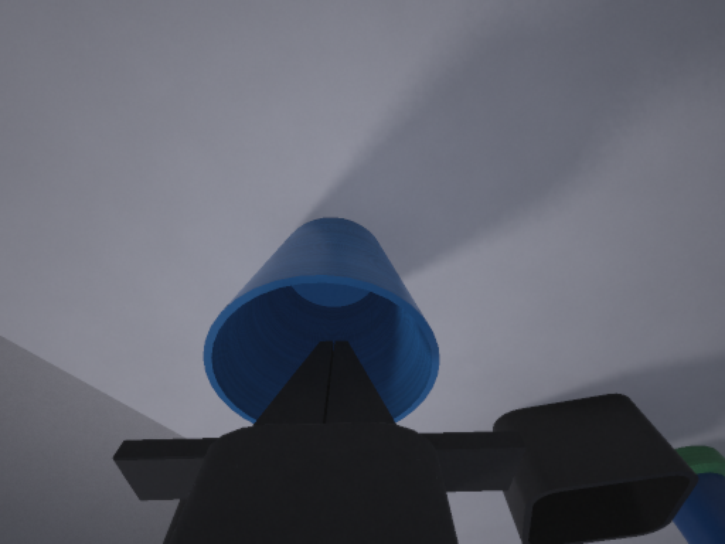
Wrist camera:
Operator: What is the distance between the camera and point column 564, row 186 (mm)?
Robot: Roughly 176 mm.
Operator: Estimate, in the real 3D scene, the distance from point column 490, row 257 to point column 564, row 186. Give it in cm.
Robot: Best guess: 5.5 cm.
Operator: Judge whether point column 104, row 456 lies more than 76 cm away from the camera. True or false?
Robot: True
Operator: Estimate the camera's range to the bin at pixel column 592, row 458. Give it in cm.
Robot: I'd say 23.7 cm.
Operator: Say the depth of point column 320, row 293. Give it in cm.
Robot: 20.3 cm.
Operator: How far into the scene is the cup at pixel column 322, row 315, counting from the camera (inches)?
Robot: Around 8.0 in.
